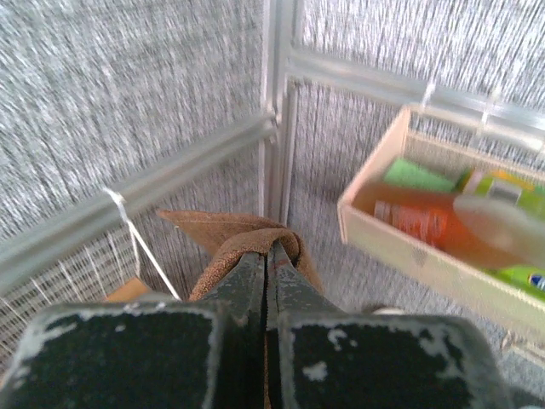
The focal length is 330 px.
> depth of the spot at pixel (157,210) relative to the spot at pixel (28,278), how much more
4.9 inches
> the spot at pixel (48,376) vs the spot at pixel (417,210), which is further away
The spot at pixel (417,210)
> depth from camera for the spot at pixel (123,19)
11.7 inches
> how far away is the spot at pixel (157,210) from the spot at pixel (397,215)
11.5 inches
> Could you estimate how far the spot at pixel (141,47) is from the camera?
12.6 inches
> i need the depth for the spot at pixel (397,215)
12.2 inches
> From the spot at pixel (28,278), how far is the spot at pixel (48,376)?
13.7 inches
